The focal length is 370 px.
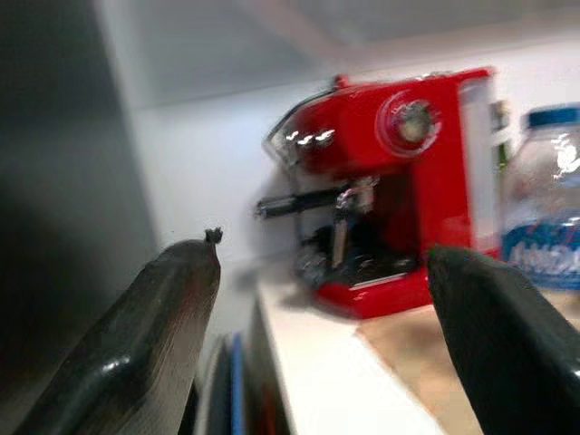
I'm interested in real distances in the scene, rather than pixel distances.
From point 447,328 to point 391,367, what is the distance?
28.7 centimetres

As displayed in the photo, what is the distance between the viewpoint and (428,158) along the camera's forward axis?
1.474 ft

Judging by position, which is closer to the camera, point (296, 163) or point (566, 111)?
point (566, 111)

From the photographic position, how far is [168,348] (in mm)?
65

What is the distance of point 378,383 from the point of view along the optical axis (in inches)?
12.83

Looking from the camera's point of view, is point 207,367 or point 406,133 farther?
point 207,367

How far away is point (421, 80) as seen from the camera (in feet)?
1.412

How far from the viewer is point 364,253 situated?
51.9cm

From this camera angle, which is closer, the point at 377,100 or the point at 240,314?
the point at 377,100

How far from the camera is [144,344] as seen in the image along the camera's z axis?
2.32 inches

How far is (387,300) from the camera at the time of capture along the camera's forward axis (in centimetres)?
45.2

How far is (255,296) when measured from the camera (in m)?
0.646

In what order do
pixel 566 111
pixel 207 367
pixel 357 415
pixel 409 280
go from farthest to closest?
pixel 207 367, pixel 409 280, pixel 357 415, pixel 566 111

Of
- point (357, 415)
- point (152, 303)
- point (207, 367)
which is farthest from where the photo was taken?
point (207, 367)

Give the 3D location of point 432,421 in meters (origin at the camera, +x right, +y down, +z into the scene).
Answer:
(0.105, 0.149, 0.272)

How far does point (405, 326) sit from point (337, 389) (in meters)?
0.131

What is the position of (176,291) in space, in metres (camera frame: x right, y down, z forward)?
(-0.022, 0.013, 0.070)

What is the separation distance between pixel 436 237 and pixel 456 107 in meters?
0.162

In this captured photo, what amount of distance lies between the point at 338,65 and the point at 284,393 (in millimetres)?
535

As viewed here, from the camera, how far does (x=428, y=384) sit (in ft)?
1.024

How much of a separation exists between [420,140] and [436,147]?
0.027 meters

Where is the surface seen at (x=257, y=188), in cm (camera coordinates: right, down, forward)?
(-5.8, -5.7, 62.9)
